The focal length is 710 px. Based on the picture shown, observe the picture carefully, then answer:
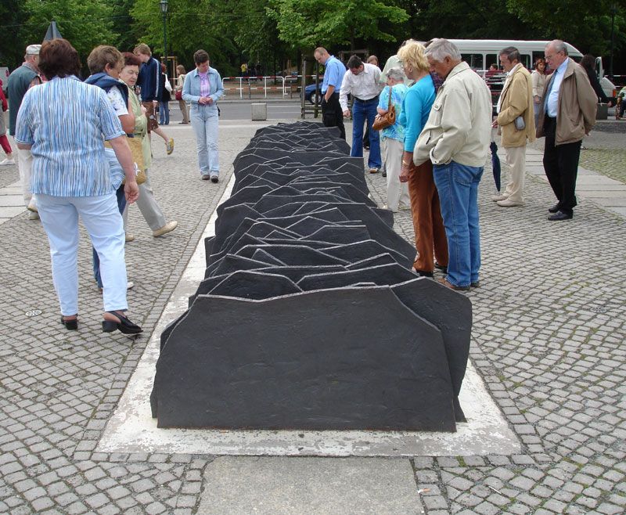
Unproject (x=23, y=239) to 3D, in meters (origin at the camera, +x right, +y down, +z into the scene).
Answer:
(-3.25, -0.21, 7.96)

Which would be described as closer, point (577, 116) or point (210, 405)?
point (210, 405)

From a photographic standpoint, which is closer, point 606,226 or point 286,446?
point 286,446

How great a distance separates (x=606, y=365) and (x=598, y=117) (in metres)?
21.6

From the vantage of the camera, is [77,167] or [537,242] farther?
[537,242]

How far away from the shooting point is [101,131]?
183 inches

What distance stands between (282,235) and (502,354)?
1.62m

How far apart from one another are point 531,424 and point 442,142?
243 cm

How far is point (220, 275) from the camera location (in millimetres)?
3996

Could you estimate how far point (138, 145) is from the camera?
21.3 ft

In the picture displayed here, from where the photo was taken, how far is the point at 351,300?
134 inches

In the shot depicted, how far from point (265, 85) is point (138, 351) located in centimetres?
3568

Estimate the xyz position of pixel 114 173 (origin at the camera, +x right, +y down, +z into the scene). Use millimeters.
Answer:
(-1501, -637, 5359)

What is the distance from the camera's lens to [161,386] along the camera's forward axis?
11.6 feet

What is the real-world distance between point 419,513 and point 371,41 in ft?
132

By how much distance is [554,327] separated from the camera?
5.03 meters

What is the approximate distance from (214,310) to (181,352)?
270 millimetres

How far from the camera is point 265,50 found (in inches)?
1890

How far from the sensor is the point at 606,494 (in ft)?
9.96

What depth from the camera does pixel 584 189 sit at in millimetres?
10461

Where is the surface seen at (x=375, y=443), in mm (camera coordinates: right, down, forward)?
(307, 905, 3447)

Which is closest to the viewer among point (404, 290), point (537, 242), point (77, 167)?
point (404, 290)

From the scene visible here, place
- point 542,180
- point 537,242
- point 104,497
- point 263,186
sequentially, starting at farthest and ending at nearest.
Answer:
1. point 542,180
2. point 537,242
3. point 263,186
4. point 104,497
